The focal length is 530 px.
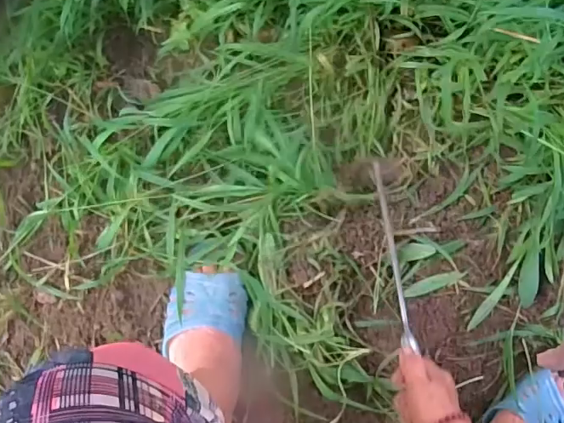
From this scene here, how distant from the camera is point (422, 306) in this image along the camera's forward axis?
0.63m

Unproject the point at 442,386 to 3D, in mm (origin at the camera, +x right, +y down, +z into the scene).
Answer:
(166, 173, 498)

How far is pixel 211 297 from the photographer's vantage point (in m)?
0.59

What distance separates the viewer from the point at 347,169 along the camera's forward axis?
0.65 meters

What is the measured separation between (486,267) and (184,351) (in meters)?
0.39

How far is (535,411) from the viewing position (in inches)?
21.41

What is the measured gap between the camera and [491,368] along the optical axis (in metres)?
0.61

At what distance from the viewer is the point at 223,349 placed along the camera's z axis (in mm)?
558

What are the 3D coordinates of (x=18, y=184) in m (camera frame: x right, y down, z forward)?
(-0.387, -0.055, 0.711)

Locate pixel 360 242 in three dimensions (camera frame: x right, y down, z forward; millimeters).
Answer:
(94, 36, 630)

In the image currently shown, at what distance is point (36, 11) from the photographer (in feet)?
1.92

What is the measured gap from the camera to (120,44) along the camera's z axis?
0.73 meters

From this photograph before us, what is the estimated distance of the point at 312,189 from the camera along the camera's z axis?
0.61m

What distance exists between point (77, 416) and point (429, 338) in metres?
0.51

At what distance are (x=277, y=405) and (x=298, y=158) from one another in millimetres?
295
